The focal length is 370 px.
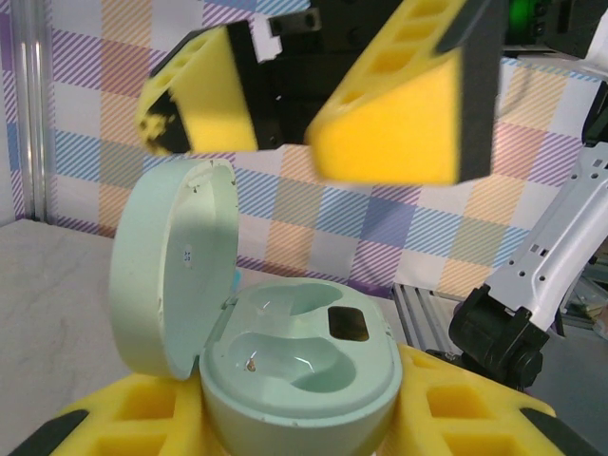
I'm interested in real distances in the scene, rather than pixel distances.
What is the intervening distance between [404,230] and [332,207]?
0.478ft

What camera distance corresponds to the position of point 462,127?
9.2 cm

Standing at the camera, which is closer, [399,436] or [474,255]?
[399,436]

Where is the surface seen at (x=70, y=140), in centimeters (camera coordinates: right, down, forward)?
(-44.2, -17.3, 71.7)

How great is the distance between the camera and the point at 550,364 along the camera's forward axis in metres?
0.581

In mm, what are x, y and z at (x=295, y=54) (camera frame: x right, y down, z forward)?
(-1, -87, 185)

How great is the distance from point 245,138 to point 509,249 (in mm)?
688

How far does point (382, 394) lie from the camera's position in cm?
6.2

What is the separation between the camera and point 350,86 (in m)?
0.090

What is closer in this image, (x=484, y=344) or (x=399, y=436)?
(x=399, y=436)

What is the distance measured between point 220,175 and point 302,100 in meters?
0.111

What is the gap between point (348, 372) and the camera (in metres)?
0.066

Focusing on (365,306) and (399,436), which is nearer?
(399,436)

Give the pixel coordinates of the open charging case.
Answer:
(298, 381)

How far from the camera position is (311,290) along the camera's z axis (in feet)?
0.324

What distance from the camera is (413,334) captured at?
58.9 centimetres

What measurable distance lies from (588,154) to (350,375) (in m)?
0.441

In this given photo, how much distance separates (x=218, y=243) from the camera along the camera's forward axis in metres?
0.096
